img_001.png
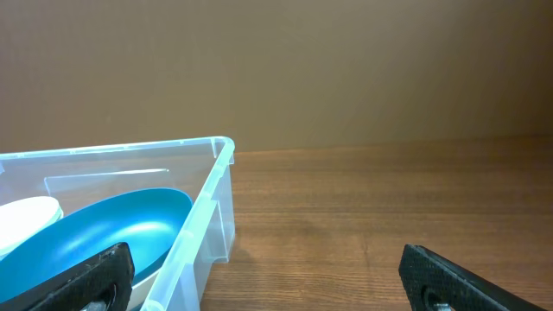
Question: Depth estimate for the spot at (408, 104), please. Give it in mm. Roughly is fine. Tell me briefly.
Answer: From the lens, the spot at (408, 104) is about 576mm away.

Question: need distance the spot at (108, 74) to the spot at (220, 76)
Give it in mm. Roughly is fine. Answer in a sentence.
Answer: From the spot at (108, 74) to the spot at (220, 76) it is 247mm.

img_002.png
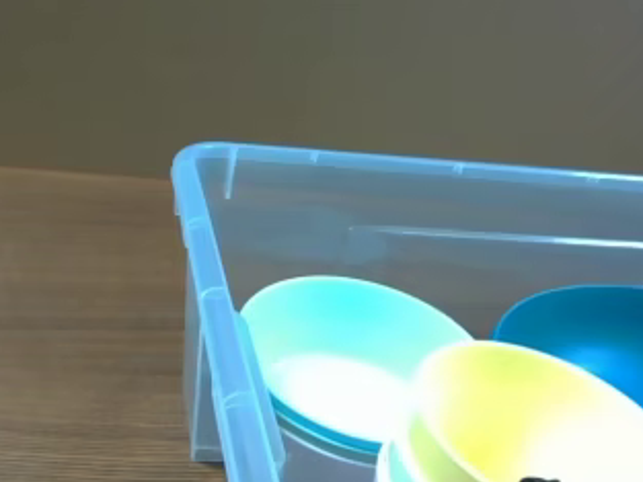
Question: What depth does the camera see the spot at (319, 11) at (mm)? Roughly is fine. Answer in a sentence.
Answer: In this image, the depth of the spot at (319, 11) is roughly 569mm.

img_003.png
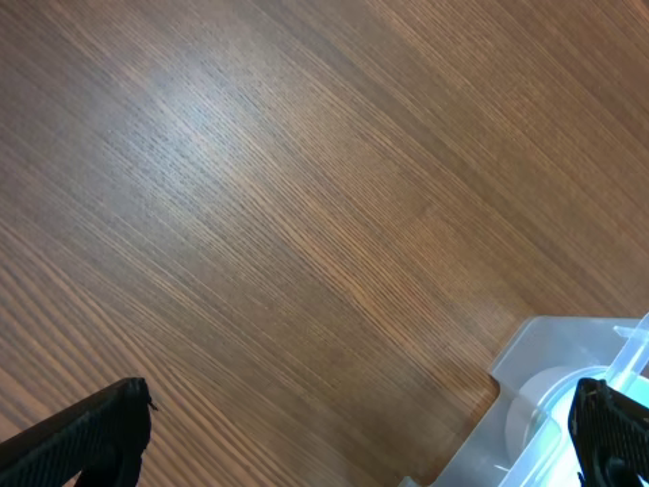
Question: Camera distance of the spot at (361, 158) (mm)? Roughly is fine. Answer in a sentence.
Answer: In this image, the depth of the spot at (361, 158) is roughly 341mm.

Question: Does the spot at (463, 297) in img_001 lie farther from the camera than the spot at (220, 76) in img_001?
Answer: Nope.

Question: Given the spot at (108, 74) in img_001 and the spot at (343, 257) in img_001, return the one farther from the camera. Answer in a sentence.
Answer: Checking the spot at (108, 74) in img_001 against the spot at (343, 257) in img_001, the farther from the camera turns out to be the spot at (108, 74) in img_001.

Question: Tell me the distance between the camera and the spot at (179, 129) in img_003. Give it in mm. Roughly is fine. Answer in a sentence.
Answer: Judging by eye, the spot at (179, 129) in img_003 is 328mm from the camera.

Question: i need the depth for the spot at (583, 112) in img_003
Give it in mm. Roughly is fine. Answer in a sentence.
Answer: The camera is separated from the spot at (583, 112) in img_003 by 362mm.

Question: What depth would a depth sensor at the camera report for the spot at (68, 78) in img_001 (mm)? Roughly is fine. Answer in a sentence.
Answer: The photo places the spot at (68, 78) in img_001 at a depth of 612mm.

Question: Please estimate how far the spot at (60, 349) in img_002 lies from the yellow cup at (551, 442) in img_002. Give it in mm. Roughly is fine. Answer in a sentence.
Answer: The spot at (60, 349) in img_002 and the yellow cup at (551, 442) in img_002 are 269mm apart.

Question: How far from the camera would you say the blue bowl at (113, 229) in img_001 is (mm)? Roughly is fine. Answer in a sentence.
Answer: The scene depth at the blue bowl at (113, 229) in img_001 is 370mm.

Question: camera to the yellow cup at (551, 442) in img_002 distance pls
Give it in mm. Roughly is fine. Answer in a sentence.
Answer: Measured from the camera, the yellow cup at (551, 442) in img_002 is 219mm away.

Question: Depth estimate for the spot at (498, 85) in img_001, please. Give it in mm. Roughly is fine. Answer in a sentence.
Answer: The distance from the camera to the spot at (498, 85) in img_001 is 544mm.

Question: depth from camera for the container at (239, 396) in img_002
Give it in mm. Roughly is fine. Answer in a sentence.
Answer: The container at (239, 396) in img_002 appears at a camera distance of 180mm.

